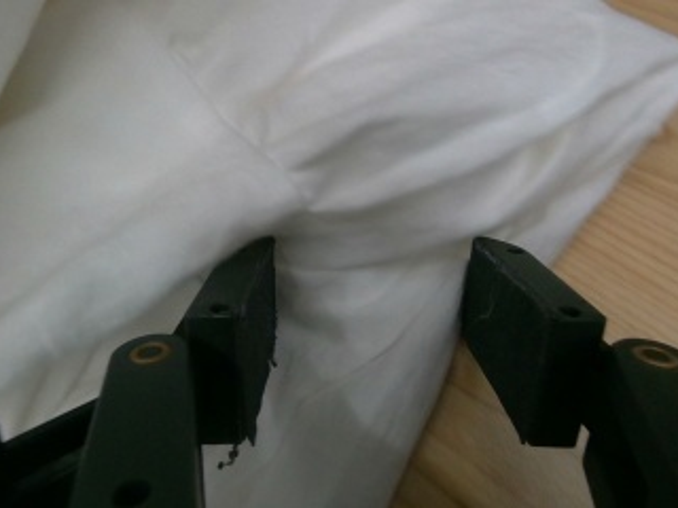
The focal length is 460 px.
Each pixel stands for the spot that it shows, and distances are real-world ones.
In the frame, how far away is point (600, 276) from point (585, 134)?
0.142 ft

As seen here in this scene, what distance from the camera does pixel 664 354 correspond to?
0.072 metres

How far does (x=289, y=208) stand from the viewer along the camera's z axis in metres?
0.126

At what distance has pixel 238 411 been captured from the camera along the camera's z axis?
0.077 m

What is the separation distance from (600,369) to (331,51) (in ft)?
0.448

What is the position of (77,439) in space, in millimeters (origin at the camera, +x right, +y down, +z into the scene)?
(-38, 27, 65)

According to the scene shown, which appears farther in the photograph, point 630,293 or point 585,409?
point 630,293

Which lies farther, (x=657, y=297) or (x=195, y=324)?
(x=657, y=297)

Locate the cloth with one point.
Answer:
[354, 136]

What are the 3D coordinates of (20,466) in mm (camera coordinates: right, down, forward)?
(-42, 28, 59)

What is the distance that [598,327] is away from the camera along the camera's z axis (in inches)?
2.90

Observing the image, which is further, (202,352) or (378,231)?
(378,231)

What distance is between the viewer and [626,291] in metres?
0.132

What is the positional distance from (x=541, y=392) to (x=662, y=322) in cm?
7.4

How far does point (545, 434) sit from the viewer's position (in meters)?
0.079

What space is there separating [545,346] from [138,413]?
0.207ft

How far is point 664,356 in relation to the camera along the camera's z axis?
72mm

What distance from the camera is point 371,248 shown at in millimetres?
127
